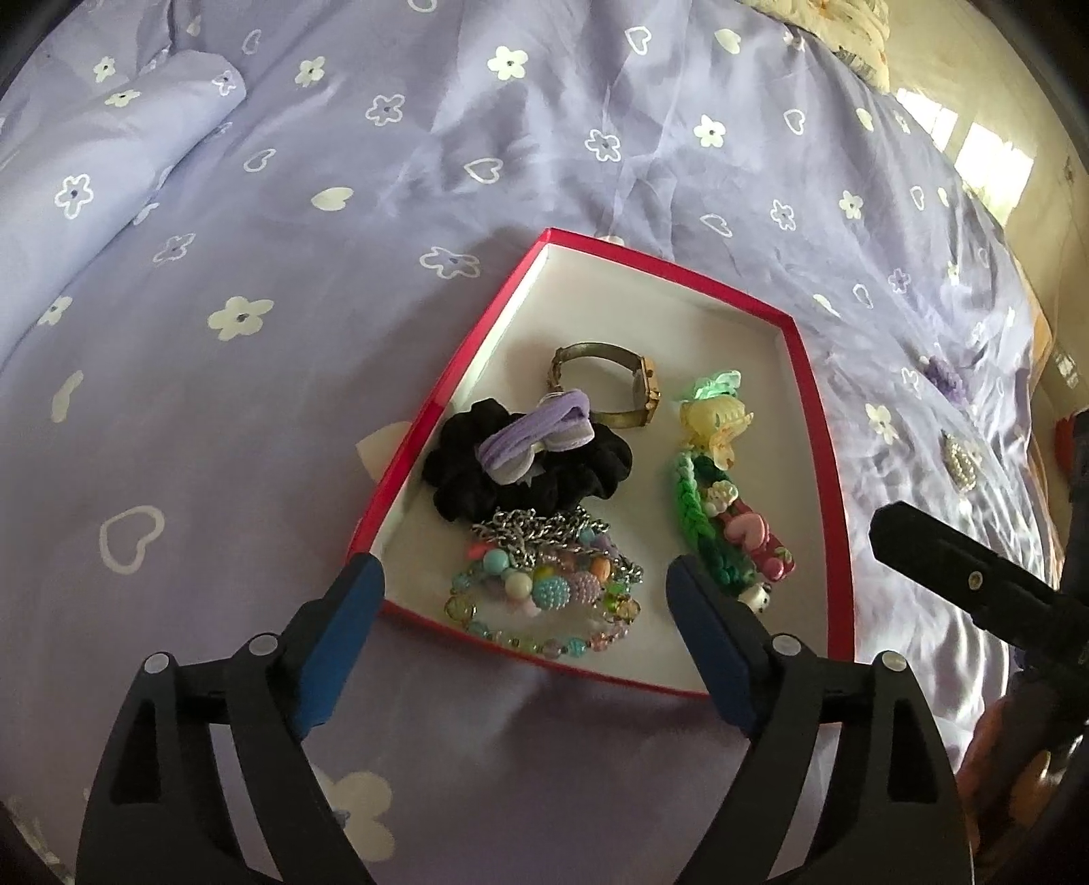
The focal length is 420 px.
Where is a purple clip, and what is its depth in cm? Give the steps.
Pixel: (538, 443)
Opposite edges: (481, 465), (589, 407)
Size in pixels = √((589 − 481)² + (465 − 407)²) = 123 px
True size ≈ 4.9 cm
Depth = focal length × true size ÷ size in pixels = 420 × 4.9 ÷ 123 = 16.7 cm
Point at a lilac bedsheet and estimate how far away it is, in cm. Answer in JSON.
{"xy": [341, 171], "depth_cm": 30.6}
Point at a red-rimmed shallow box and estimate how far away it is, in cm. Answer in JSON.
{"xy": [470, 355], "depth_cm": 20.7}
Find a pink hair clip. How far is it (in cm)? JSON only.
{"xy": [756, 545], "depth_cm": 16.0}
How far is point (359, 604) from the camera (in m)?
0.090
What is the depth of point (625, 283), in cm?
30.1
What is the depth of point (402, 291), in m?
0.242
